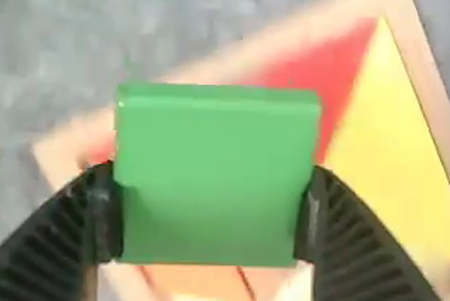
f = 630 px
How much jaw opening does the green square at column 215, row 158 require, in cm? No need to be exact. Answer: 4 cm.
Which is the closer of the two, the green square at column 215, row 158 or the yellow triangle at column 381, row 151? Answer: The green square.
